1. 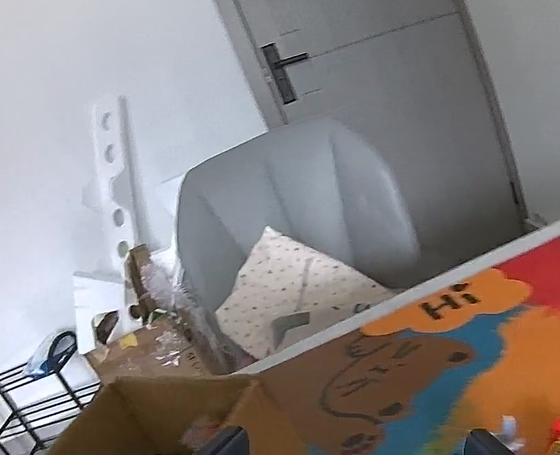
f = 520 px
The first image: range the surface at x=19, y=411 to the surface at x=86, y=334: 0.8 m
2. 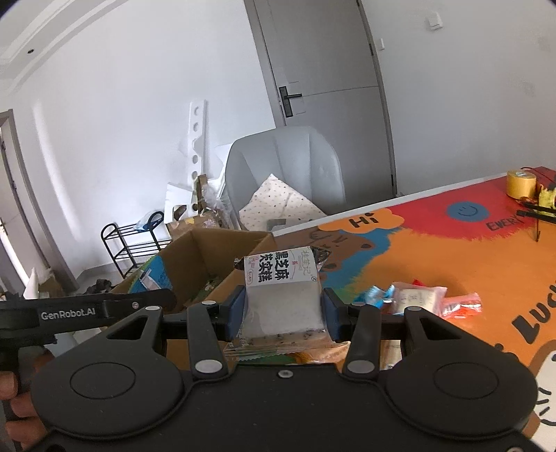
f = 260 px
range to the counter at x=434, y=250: 0.4 m
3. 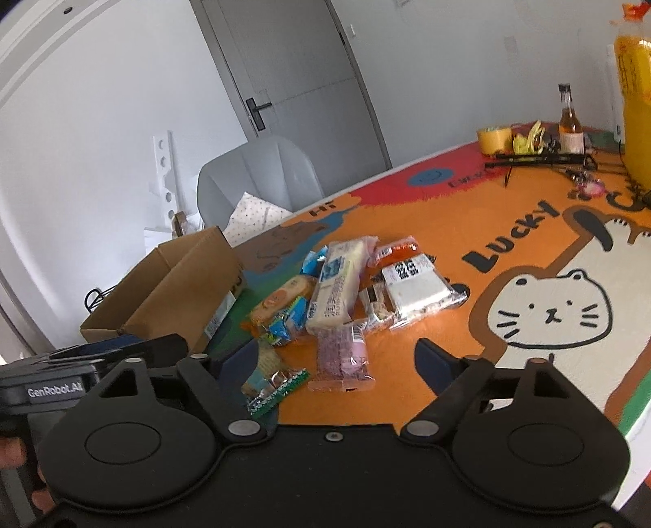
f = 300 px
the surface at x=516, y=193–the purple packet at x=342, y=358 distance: 0.4 m
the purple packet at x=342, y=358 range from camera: 0.2 m
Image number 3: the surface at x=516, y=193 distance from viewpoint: 0.4 m
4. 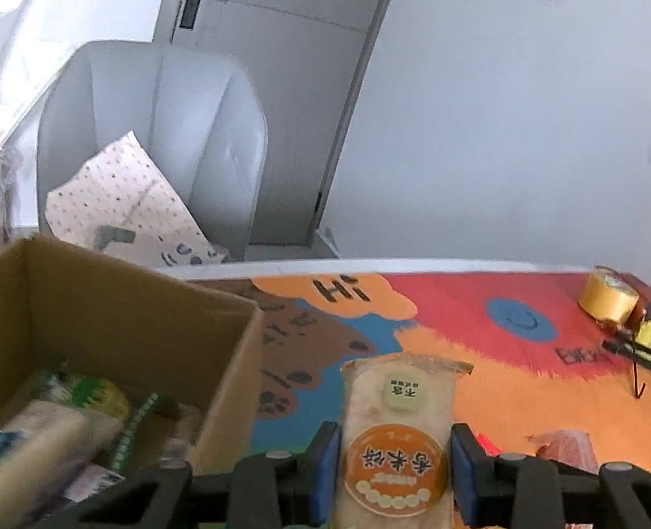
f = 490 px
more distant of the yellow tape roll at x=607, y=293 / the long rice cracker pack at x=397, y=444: the yellow tape roll
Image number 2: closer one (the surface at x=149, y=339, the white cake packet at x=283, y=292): the surface at x=149, y=339
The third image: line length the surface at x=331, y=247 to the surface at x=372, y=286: 0.1 m
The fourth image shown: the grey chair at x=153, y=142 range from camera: 1.0 m
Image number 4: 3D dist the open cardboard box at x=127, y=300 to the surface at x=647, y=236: 1.0 m
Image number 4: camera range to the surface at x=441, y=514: 0.1 m
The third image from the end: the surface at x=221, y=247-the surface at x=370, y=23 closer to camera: the surface at x=221, y=247
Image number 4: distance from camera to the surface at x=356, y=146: 2.0 m
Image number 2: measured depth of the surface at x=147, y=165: 1.8 m
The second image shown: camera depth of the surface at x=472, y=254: 0.3 m
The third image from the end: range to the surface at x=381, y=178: 2.0 m
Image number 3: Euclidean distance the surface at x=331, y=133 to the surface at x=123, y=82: 1.5 m
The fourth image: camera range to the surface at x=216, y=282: 0.5 m
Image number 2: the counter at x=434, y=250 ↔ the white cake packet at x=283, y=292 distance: 0.3 m
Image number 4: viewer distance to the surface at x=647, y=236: 0.9 m
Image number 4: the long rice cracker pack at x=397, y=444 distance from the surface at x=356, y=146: 2.0 m
